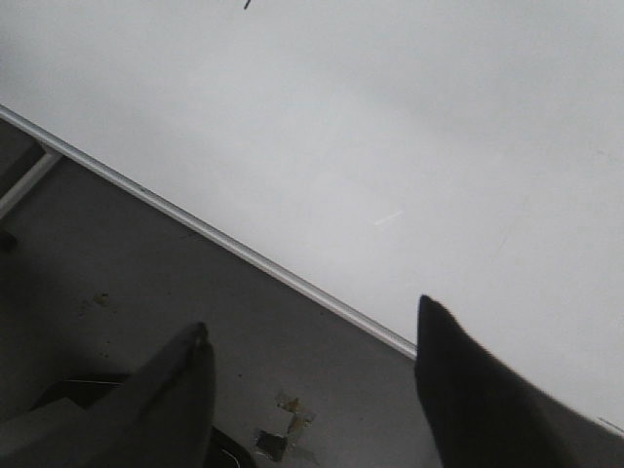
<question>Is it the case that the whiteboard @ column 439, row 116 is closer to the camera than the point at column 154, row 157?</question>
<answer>yes</answer>
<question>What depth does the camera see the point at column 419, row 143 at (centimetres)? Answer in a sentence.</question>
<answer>It's 38.1 cm away.</answer>
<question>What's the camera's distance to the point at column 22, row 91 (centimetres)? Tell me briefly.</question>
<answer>55.2 cm.</answer>
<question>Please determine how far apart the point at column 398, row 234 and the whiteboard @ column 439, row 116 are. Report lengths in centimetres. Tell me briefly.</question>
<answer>Estimated: 11.2 cm.</answer>
